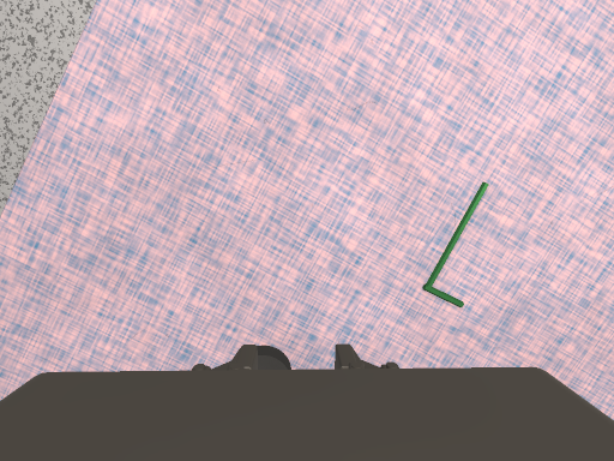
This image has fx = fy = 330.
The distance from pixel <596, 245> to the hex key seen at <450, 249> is 4.0 inches.
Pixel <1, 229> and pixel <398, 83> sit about 10.5 inches from each other.
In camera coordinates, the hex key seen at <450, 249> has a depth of 8.4 inches.
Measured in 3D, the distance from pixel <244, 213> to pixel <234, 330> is 3.2 inches.
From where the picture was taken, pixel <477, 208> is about 8.5 inches away.
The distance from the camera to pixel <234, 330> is 8.7 inches.
